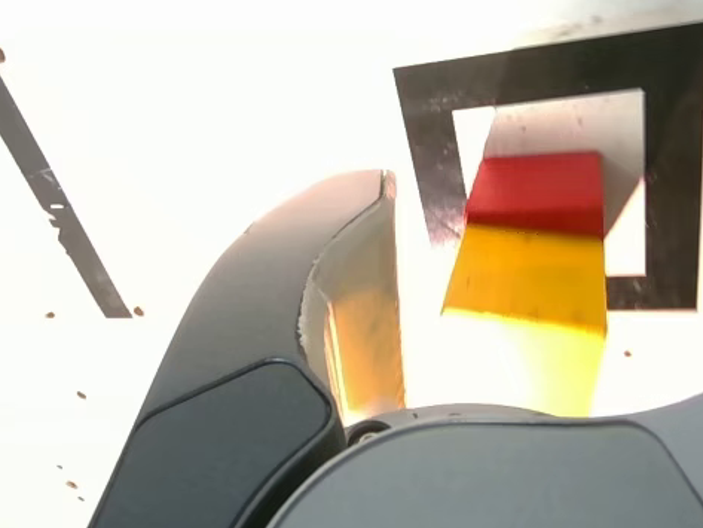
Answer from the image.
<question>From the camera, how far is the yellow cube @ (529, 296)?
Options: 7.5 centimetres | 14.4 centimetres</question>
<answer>14.4 centimetres</answer>
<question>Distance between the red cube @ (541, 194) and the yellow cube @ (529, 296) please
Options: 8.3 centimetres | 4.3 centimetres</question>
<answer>4.3 centimetres</answer>
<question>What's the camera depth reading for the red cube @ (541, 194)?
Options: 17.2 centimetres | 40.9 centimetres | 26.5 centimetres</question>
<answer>17.2 centimetres</answer>
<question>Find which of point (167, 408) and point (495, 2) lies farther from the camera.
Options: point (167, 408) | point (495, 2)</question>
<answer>point (495, 2)</answer>
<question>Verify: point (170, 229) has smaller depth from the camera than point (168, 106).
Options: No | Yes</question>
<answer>No</answer>
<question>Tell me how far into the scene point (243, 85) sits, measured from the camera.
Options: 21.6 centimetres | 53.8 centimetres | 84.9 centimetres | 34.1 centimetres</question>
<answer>21.6 centimetres</answer>
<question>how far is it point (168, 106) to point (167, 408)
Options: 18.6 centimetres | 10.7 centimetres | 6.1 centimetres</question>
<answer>18.6 centimetres</answer>
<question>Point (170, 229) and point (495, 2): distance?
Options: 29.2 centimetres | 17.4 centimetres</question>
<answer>17.4 centimetres</answer>
